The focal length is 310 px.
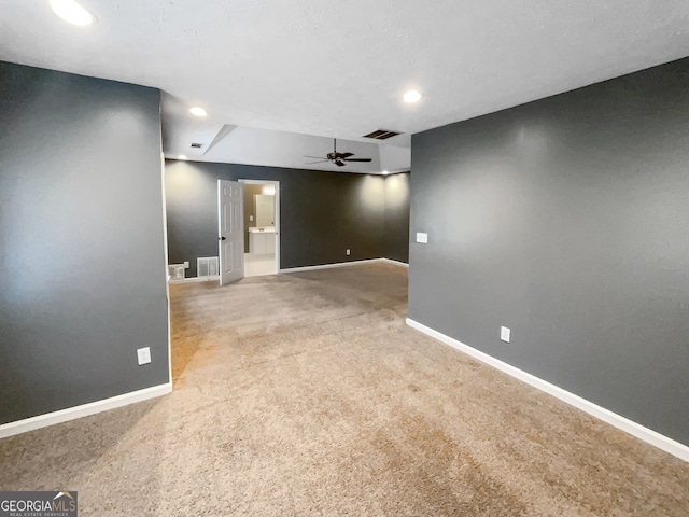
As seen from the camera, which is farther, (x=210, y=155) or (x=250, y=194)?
(x=250, y=194)

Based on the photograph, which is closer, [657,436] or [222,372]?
[657,436]

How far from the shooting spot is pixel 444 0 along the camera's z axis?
1.34m

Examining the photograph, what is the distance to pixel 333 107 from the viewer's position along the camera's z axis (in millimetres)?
2750

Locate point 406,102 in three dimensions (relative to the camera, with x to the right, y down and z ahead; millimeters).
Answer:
(519, -1306, 2637)

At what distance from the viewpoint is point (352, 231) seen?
823 centimetres

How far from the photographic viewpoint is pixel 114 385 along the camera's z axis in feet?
7.79

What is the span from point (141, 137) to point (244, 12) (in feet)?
4.49

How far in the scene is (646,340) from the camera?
2.07 metres

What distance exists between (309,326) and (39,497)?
2639mm

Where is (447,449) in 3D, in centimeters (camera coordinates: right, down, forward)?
(65, 120, 198)

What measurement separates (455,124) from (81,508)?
157 inches

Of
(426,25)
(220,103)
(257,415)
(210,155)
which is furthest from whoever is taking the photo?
(210,155)

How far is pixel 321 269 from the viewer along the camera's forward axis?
770 centimetres

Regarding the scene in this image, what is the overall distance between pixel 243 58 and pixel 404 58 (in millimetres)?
959

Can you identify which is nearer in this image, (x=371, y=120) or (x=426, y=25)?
(x=426, y=25)

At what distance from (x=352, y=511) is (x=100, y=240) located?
2356mm

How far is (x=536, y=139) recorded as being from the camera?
8.48ft

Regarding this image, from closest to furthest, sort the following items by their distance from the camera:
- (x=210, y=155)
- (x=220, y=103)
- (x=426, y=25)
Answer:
(x=426, y=25) < (x=220, y=103) < (x=210, y=155)

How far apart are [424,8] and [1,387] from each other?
330 centimetres

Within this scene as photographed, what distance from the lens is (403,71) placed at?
204 centimetres

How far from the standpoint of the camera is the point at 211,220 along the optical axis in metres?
6.50

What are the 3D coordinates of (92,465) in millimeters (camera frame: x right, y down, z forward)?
(-1471, 1208, 1831)
